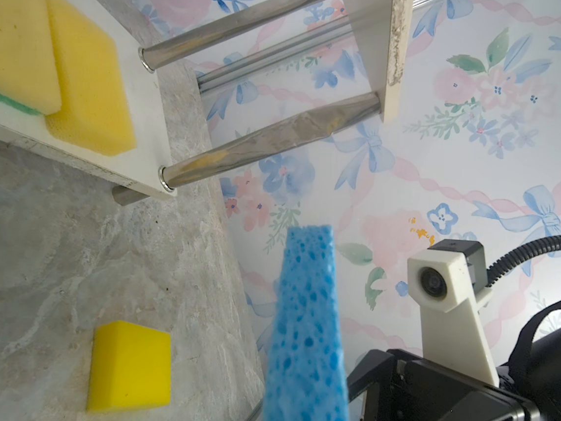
the spot at pixel column 352, row 134 depth (from camera):
31.1 inches.
the spot at pixel column 453, row 177 vs the spot at pixel column 95, row 134 nearer:
The spot at pixel column 95, row 134.
farther from viewpoint the spot at pixel column 514, row 404 vs the spot at pixel column 76, row 324:
The spot at pixel column 76, row 324.
farther one between the spot at pixel column 41, row 292 and the spot at pixel column 399, row 44:
The spot at pixel column 41, row 292.
